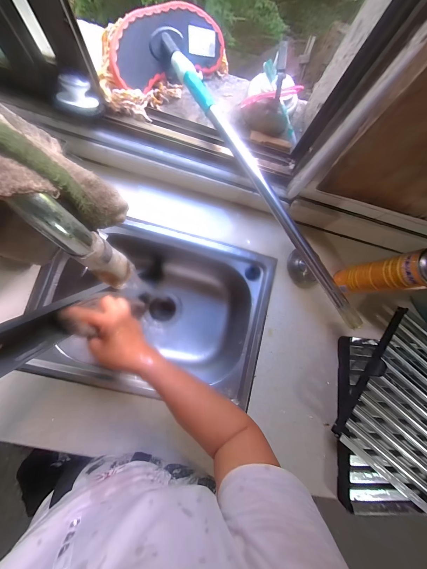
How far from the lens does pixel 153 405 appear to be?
1.494 feet

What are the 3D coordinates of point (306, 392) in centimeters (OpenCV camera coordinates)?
(21.0, 24.3, 49.6)

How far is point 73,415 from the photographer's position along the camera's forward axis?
17.06 inches

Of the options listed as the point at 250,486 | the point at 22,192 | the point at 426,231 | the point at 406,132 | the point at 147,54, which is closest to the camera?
the point at 22,192

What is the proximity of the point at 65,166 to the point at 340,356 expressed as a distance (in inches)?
23.27

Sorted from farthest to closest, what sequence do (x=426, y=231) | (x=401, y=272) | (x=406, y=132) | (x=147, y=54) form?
1. (x=426, y=231)
2. (x=147, y=54)
3. (x=401, y=272)
4. (x=406, y=132)

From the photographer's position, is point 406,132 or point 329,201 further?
point 329,201

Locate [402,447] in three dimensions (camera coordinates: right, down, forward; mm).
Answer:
(402, 346, 466)

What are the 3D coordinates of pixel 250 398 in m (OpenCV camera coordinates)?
(0.079, 0.246, 0.473)

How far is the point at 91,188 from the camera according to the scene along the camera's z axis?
192 mm

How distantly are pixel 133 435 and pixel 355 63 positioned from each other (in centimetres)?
72.3

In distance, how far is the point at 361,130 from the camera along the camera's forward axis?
10.61 inches

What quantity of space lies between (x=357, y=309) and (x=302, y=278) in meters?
0.155

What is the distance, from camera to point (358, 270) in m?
0.459

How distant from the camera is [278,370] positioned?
0.490 meters

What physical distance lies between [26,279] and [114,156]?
31.0 cm

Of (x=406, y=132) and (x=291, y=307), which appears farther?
(x=291, y=307)

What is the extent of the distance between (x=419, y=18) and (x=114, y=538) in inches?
22.09

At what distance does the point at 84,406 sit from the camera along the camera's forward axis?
1.442ft

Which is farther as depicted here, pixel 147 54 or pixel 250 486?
pixel 147 54

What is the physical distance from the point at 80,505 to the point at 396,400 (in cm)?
59.9

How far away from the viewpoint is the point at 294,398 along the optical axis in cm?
48.9

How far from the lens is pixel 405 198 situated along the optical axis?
0.361 m
